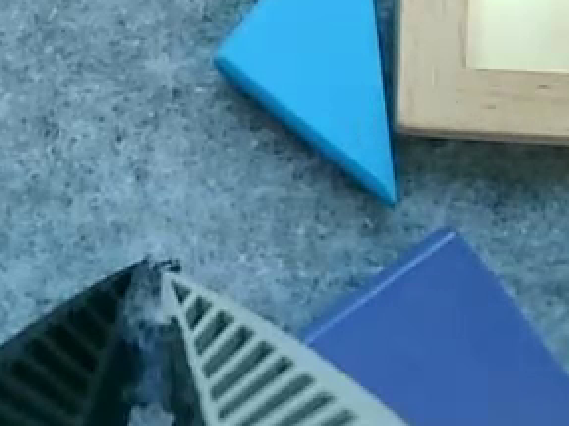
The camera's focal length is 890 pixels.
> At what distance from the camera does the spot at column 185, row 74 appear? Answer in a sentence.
The camera sees the spot at column 185, row 74 at a depth of 5.3 inches.
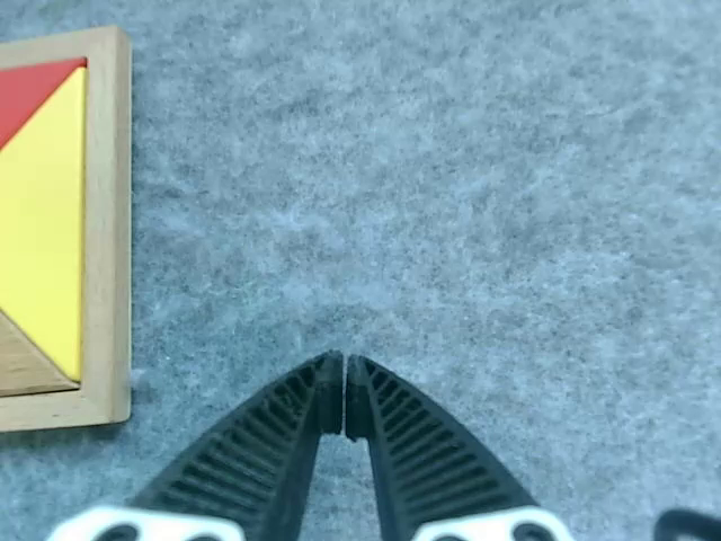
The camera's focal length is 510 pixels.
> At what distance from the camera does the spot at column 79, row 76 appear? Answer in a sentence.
The camera sees the spot at column 79, row 76 at a depth of 6.0 inches.
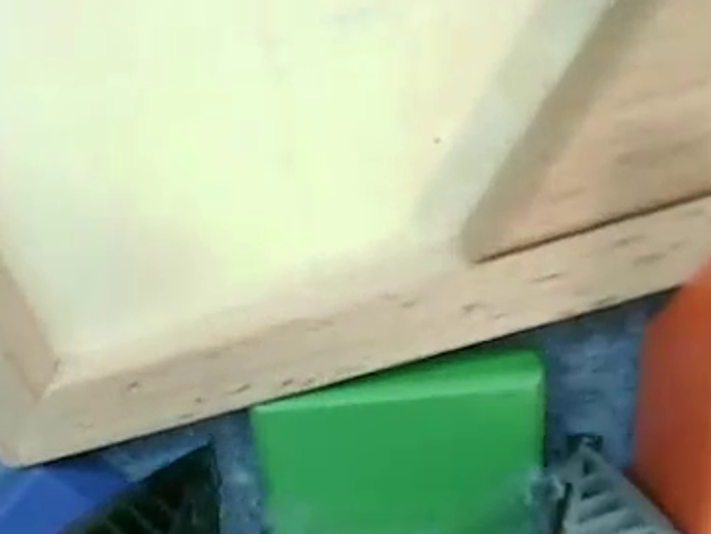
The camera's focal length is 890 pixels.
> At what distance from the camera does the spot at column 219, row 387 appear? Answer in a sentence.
The camera sees the spot at column 219, row 387 at a depth of 4.1 inches.
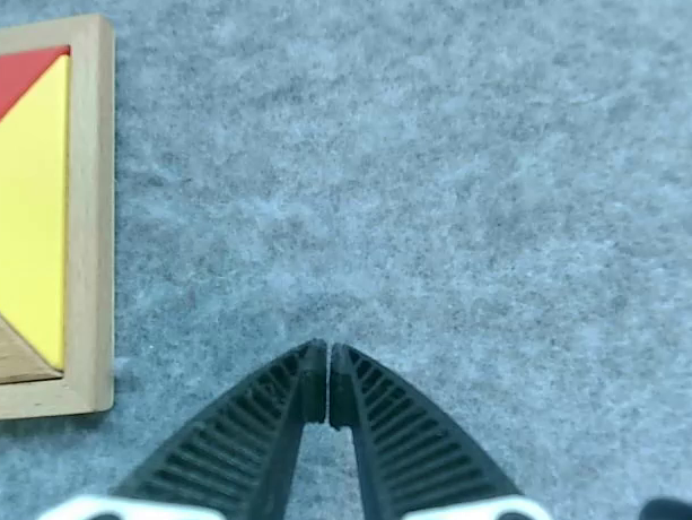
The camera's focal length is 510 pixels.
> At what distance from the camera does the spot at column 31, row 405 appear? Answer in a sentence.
The camera sees the spot at column 31, row 405 at a depth of 5.4 inches.
